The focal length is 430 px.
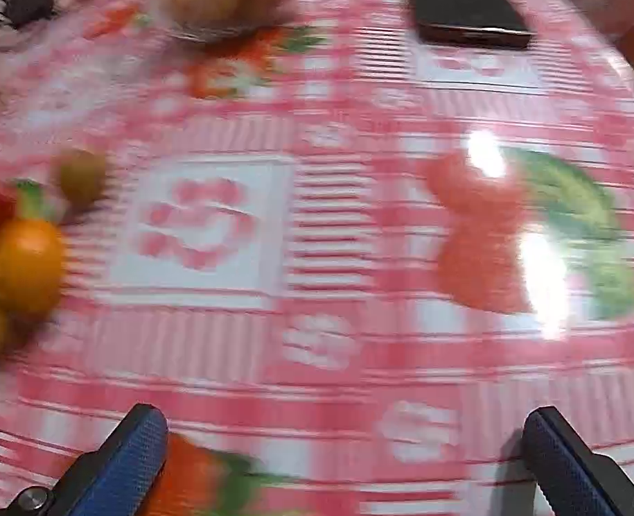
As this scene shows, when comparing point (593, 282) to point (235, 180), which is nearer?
point (593, 282)

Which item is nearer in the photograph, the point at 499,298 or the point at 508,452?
the point at 508,452

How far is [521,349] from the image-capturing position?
0.385 ft

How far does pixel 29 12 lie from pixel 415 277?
0.543m

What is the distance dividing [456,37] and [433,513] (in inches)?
9.31

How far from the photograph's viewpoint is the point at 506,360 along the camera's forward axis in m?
0.116

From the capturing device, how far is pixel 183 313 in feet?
0.446

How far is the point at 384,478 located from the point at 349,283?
0.061 meters

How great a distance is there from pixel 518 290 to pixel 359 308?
2.08 inches

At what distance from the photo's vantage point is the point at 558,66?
0.202m

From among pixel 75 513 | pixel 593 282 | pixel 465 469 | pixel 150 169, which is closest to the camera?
pixel 75 513

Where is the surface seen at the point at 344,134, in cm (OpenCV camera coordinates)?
(1.1, -5.3, 17.7)

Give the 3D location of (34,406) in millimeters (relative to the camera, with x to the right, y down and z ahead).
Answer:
(-101, 50, 121)

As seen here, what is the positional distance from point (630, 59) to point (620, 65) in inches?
0.42

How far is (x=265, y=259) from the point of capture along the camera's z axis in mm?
145

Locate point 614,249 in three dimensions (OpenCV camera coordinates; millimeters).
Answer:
(111, -5, 132)

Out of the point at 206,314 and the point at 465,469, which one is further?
the point at 206,314

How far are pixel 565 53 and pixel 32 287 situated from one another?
11.72 inches

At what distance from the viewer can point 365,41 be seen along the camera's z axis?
0.224m

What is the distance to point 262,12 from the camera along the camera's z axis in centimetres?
22.6

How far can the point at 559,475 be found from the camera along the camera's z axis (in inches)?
3.06

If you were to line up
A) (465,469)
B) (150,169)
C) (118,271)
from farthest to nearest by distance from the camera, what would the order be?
(150,169), (118,271), (465,469)

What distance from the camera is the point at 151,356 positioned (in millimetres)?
128
